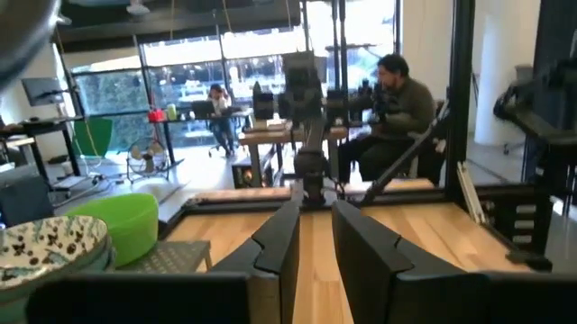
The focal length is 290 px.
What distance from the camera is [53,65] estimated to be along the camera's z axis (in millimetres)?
4080

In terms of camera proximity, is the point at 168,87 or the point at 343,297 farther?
the point at 168,87

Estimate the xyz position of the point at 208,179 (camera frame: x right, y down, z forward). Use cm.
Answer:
(-108.1, 19.4, 386.6)

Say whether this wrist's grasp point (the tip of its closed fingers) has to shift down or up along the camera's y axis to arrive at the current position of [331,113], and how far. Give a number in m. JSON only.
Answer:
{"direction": "up", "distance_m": 0.123}

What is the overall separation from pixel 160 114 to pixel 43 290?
474.7cm

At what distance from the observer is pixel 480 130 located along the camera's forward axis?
3.88 meters

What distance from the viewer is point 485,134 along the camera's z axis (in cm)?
385.6

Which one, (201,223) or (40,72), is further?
(40,72)

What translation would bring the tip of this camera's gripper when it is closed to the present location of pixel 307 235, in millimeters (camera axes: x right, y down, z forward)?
(29, 140, 550)

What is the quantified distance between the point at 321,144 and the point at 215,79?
4004 millimetres

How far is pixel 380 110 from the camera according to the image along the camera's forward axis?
2.05 m

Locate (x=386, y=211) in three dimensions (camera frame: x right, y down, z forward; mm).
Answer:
(242, 119, 736)

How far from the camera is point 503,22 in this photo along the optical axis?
3.44 m

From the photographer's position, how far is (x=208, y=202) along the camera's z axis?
0.87 metres

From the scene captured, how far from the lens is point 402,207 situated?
2.482 feet

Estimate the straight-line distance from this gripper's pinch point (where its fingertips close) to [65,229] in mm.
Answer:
311

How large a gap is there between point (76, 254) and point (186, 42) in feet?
15.00

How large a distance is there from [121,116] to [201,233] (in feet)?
14.88

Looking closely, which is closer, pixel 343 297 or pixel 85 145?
pixel 343 297

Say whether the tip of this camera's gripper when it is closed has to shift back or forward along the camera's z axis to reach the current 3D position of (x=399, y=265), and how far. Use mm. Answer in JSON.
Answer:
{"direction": "back", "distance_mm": 49}

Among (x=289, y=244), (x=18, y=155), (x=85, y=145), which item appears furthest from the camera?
(x=85, y=145)

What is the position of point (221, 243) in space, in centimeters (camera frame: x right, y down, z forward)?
(-15.6, 17.8, 65.8)

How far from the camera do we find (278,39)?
4.15 meters

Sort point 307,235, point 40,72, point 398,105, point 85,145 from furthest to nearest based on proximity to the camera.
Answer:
point 85,145 > point 40,72 > point 398,105 > point 307,235

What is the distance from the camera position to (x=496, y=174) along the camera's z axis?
10.165 feet

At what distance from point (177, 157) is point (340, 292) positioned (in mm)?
4521
